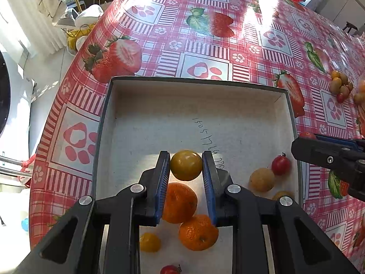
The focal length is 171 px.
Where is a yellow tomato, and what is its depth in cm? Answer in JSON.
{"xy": [186, 165], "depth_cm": 11.1}
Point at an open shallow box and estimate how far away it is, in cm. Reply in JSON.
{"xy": [249, 121], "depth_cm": 19.8}
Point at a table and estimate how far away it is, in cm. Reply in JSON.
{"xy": [212, 39], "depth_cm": 25.6}
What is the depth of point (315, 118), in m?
0.22
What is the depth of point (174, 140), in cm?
18.1
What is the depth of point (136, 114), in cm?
18.9
